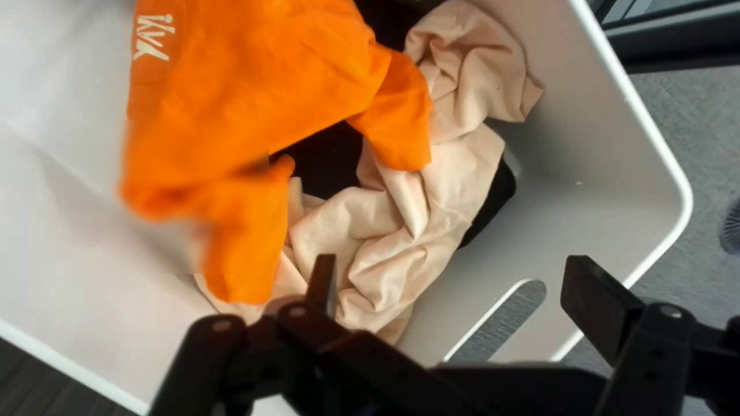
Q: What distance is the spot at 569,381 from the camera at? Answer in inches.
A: approximately 3.6 in
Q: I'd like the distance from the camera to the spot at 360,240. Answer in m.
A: approximately 0.303 m
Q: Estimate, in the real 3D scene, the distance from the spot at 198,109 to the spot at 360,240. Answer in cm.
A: approximately 13.7 cm
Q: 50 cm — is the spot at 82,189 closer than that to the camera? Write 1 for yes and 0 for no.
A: 1
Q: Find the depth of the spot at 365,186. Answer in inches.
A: approximately 11.4 in
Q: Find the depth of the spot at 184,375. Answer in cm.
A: approximately 8.9 cm
